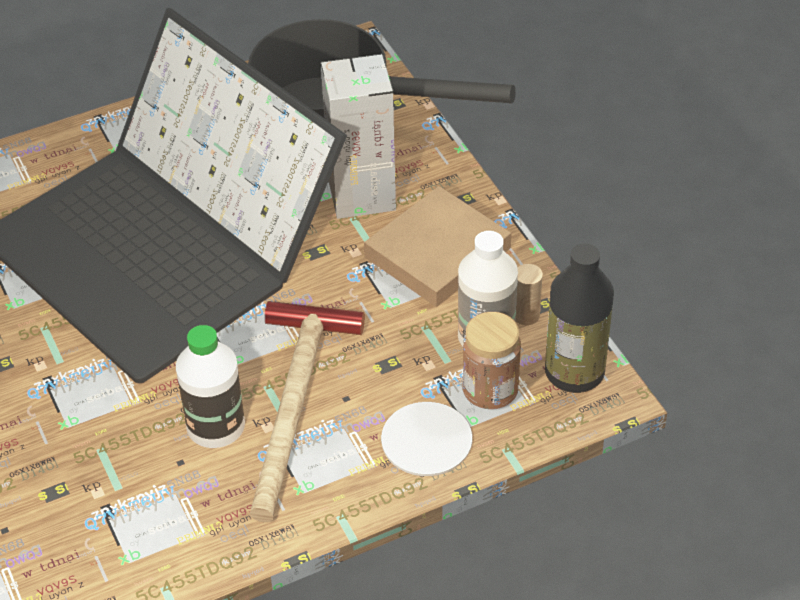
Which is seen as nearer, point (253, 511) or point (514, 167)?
point (253, 511)

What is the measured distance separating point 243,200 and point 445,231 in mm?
238

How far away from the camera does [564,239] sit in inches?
131.10

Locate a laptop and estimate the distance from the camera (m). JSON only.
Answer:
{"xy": [178, 206], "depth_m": 2.074}

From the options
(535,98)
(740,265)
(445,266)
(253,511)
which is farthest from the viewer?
(535,98)

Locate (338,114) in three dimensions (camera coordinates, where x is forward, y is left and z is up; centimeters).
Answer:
(195.0, 6.9, 20.9)

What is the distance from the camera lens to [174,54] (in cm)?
206.7

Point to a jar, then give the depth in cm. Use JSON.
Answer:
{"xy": [491, 360], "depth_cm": 181.1}

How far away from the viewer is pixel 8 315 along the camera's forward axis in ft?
6.487

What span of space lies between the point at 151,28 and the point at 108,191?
5.774ft

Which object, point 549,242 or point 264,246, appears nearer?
point 264,246

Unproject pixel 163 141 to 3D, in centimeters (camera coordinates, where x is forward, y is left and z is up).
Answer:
(209.0, 28.6, 19.2)

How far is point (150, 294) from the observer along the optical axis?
197.8cm

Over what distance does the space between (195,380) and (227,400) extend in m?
0.047

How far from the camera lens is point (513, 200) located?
3404mm

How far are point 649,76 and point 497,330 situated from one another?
1.943 metres

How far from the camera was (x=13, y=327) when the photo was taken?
1965 mm

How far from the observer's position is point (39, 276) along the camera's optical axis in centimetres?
200.1

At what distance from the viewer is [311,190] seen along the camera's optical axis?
194.9 centimetres
